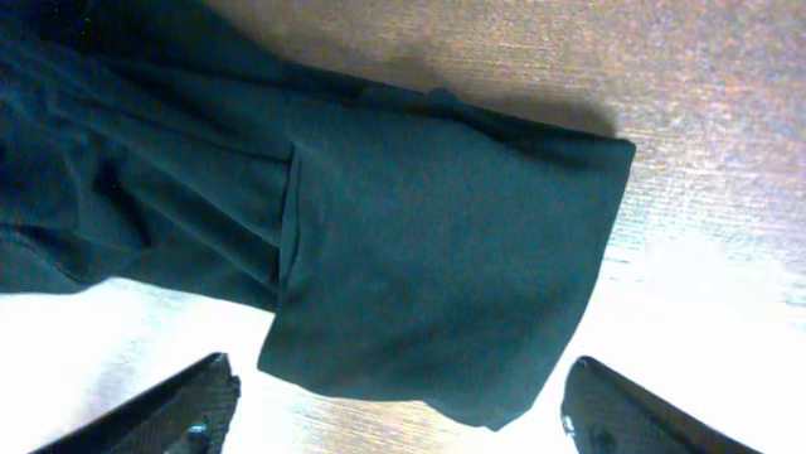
left or right to line up w/ the black garment at pixel <222, 172>? -> The black garment at pixel <222, 172>? left.
find the forward offset of the black garment at pixel <222, 172> from the fingertips along the tool axis
Roughly is fine. -> Still 0.13 m.
up or down, end-effector frame, gripper line to the black garment at pixel <222, 172>, how far
Roughly is fine. -> Just 0.01 m up.
